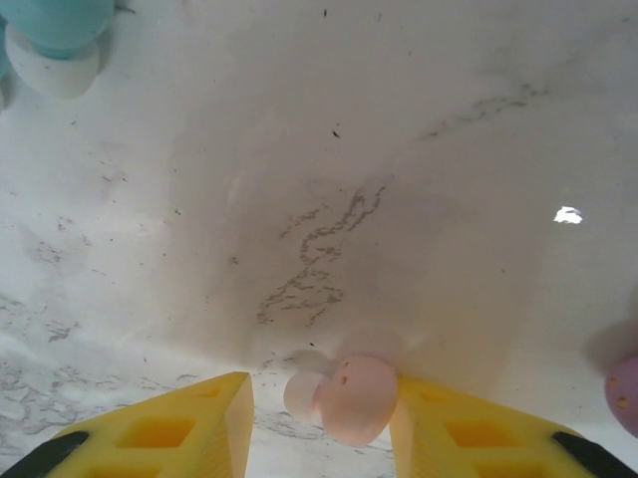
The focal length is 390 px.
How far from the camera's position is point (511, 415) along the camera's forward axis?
69 mm

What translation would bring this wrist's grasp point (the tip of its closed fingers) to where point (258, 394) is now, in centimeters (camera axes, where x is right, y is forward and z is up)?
(-1.8, 1.1, -0.6)

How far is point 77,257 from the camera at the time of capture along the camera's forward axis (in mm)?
93

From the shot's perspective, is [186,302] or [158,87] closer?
[158,87]

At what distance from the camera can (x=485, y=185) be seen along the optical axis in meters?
0.063

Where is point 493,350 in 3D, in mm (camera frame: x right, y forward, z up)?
(35, 79, -23)

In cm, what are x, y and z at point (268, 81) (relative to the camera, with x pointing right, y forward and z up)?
(-0.8, 6.2, 2.5)

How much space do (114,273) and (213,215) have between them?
3.5 cm

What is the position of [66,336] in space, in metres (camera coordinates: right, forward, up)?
(-0.073, 0.111, -0.028)

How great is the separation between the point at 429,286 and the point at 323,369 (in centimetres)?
3.6

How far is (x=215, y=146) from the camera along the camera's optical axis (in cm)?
7.0

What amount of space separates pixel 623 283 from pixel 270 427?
93 millimetres

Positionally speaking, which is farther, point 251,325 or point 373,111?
point 251,325

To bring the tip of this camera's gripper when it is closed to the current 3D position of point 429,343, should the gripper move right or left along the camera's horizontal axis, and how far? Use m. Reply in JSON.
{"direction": "right", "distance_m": 0.022}

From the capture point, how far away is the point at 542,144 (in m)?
0.058

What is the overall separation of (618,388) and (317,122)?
0.231 feet

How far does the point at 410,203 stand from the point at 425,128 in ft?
0.043

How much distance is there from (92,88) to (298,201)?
0.042m

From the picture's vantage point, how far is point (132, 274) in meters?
0.092

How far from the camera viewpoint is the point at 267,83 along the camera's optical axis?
0.062 m

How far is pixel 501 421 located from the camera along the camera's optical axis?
0.223 ft

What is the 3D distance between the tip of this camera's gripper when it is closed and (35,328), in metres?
0.087

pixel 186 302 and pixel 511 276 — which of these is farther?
pixel 186 302

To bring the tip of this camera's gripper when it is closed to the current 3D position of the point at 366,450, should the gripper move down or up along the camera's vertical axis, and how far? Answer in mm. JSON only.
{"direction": "down", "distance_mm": 23}

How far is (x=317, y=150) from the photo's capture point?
0.217 ft
